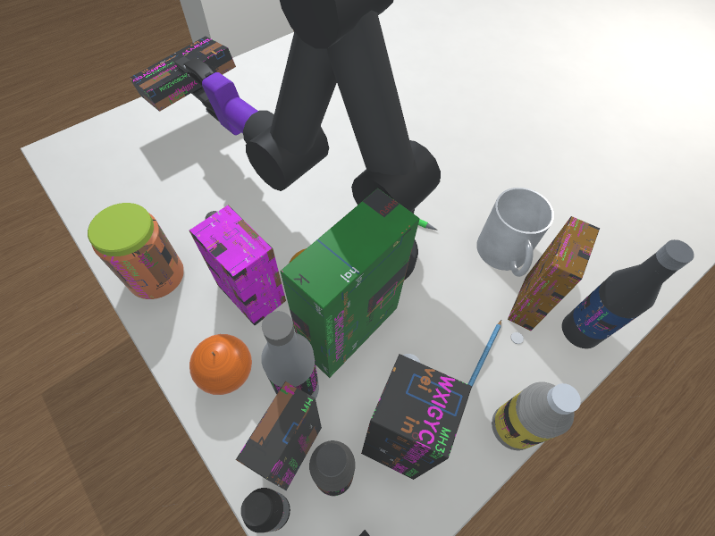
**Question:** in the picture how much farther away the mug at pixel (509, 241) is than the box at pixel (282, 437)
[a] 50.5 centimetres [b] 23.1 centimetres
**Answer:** b

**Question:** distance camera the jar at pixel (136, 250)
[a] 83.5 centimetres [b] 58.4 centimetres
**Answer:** b

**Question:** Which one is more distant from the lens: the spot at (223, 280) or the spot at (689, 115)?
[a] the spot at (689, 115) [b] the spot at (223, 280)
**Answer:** a

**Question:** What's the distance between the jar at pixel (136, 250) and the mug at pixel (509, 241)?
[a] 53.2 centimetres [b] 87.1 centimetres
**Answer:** a

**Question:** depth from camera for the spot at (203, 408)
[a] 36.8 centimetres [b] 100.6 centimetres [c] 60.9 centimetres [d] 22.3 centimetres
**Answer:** c

